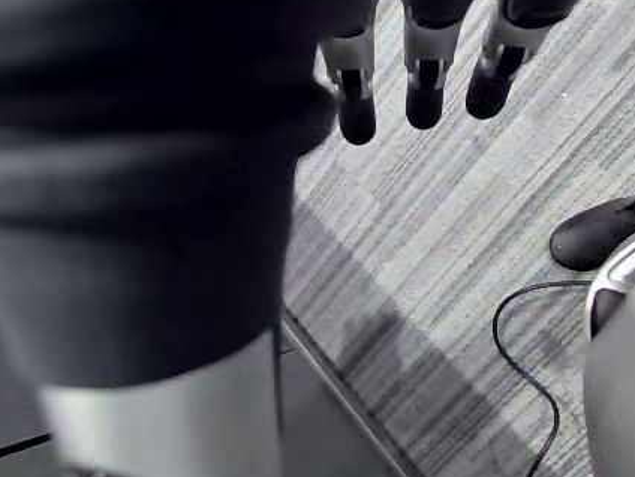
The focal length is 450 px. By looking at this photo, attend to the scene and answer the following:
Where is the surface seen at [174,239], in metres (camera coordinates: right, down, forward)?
(-0.018, 0.000, 0.059)

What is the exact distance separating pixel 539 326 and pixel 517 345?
40 millimetres

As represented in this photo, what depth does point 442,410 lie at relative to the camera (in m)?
0.635

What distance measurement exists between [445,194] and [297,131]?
60.4 centimetres

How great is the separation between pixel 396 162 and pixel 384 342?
27.5 cm

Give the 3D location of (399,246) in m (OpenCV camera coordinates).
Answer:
(0.125, 0.013, 0.672)

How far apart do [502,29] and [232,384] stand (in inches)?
4.51

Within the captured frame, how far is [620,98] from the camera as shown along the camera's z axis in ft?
1.693

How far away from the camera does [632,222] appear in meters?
0.474

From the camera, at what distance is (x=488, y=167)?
602 millimetres

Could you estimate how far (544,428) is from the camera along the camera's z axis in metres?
0.563

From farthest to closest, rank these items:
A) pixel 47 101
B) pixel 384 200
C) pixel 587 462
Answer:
pixel 384 200 > pixel 587 462 > pixel 47 101

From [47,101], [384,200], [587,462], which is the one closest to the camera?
[47,101]

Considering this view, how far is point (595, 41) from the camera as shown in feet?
1.739

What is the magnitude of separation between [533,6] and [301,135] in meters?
0.071

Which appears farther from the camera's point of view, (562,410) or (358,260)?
(358,260)

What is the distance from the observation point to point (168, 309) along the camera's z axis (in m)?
0.062

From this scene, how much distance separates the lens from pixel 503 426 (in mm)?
590

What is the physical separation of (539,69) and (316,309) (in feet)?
1.605

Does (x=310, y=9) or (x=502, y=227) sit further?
(x=502, y=227)

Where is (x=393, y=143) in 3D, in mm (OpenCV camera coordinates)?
(118, -146, 678)

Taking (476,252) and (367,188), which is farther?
(367,188)

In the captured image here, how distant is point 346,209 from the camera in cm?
72.1
